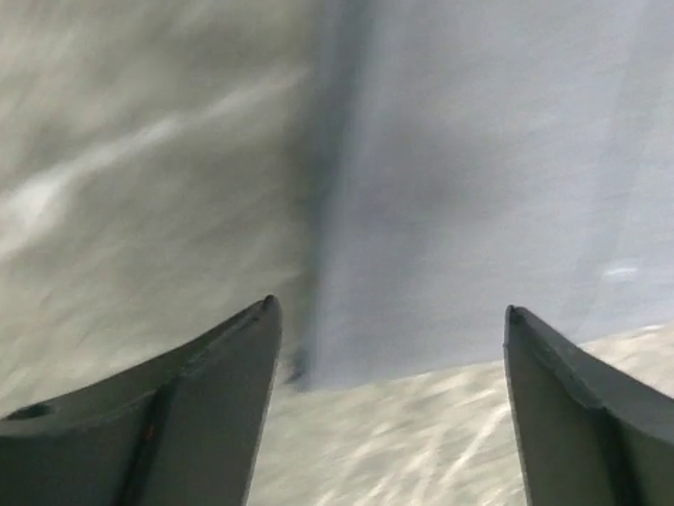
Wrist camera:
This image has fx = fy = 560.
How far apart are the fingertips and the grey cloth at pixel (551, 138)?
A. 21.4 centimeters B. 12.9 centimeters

B

